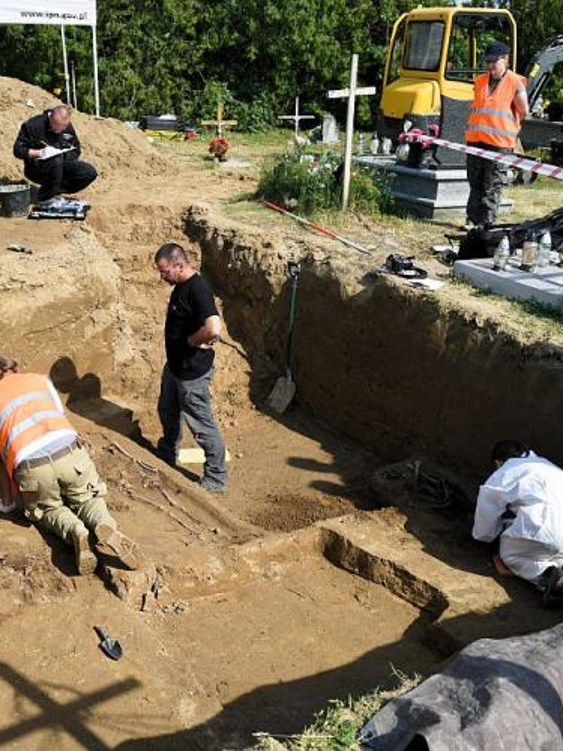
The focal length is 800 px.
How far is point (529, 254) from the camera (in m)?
7.457
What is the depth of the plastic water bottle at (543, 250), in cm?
760.9
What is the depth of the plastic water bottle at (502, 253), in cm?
753.5
